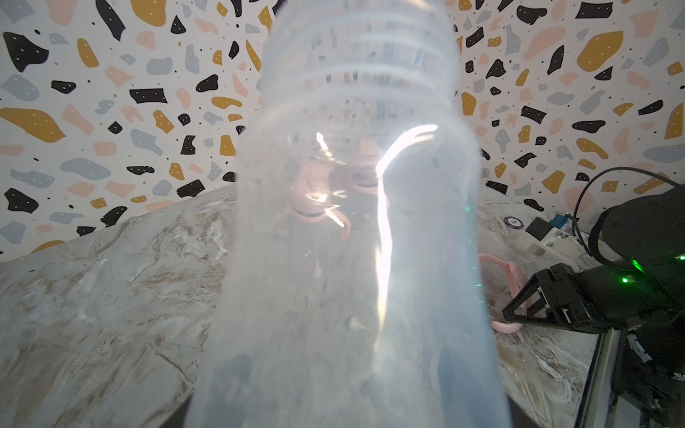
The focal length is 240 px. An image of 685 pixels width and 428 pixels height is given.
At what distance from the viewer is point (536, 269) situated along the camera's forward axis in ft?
1.575

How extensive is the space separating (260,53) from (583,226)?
87.8 cm

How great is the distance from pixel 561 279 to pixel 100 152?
74.0 cm

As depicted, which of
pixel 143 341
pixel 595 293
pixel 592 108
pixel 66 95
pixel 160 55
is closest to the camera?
pixel 595 293

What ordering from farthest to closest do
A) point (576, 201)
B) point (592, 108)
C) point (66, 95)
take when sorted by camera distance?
point (576, 201)
point (592, 108)
point (66, 95)

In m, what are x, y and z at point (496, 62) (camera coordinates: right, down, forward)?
(0.403, -0.381, 0.607)

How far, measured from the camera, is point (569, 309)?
11.09 inches

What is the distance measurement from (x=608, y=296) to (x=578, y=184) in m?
0.457

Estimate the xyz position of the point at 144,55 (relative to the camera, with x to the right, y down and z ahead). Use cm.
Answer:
(-33.2, -26.9, 40.9)

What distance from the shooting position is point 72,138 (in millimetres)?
398

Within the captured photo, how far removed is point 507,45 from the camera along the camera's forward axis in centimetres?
58.1

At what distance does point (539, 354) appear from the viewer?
35.5 centimetres

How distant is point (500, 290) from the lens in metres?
0.434

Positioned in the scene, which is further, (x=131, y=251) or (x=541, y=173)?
(x=541, y=173)

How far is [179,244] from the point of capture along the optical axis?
17.69 inches

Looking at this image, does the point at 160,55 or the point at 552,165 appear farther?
the point at 552,165

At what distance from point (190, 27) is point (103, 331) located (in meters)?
0.485

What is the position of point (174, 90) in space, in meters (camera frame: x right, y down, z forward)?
(-0.316, -0.239, 0.460)

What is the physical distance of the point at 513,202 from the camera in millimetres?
651

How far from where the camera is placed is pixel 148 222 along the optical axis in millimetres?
483

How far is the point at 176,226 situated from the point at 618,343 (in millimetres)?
788

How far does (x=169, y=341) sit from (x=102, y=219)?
327mm

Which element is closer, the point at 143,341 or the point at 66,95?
the point at 143,341
